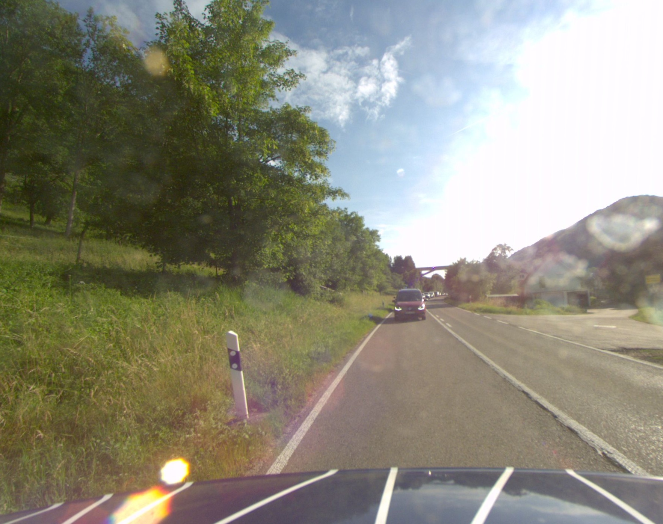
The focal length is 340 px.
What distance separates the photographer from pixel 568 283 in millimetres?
47547

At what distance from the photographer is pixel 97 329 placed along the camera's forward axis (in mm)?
7180

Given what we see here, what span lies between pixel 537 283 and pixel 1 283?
191 ft

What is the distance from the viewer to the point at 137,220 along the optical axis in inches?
537

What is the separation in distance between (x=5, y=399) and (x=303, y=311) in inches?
519

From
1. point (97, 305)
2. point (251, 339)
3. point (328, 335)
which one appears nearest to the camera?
point (97, 305)

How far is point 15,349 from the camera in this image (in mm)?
5873

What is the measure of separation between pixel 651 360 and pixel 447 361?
4582 millimetres

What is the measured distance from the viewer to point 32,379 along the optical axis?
495 cm

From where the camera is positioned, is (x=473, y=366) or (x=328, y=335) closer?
(x=473, y=366)

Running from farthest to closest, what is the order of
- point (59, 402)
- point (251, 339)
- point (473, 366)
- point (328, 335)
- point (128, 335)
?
1. point (328, 335)
2. point (251, 339)
3. point (128, 335)
4. point (473, 366)
5. point (59, 402)

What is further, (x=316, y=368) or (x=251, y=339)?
(x=251, y=339)

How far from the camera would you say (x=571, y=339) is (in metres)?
9.50

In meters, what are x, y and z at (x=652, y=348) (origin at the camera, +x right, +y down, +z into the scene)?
(8.68, 2.28, 7.62)

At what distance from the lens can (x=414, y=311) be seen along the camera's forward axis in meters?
17.9

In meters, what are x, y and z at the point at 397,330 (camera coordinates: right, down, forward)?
(3.01, 2.98, 14.51)

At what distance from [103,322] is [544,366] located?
9.35 m

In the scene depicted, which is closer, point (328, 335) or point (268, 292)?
point (328, 335)

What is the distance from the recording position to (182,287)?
1322cm

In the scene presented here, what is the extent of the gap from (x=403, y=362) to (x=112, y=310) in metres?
6.90

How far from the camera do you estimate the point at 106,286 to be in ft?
33.9

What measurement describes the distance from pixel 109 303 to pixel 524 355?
33.2 ft

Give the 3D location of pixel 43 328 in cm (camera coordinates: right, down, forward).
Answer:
(-449, 111, 637)
